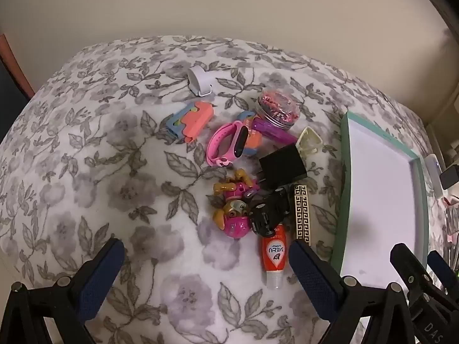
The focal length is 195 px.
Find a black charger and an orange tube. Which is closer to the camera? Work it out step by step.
Black charger: at (283, 164), depth ≈ 21.5 cm
Orange tube: at (274, 252), depth ≈ 19.0 cm
Compare the depths: 19.0 < 21.5
Closer: orange tube
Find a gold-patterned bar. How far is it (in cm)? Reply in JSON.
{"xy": [301, 214], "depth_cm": 20.9}
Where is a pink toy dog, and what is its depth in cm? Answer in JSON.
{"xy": [233, 210], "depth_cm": 20.1}
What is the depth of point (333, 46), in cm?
32.9
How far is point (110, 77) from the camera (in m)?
0.37
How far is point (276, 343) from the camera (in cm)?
15.9
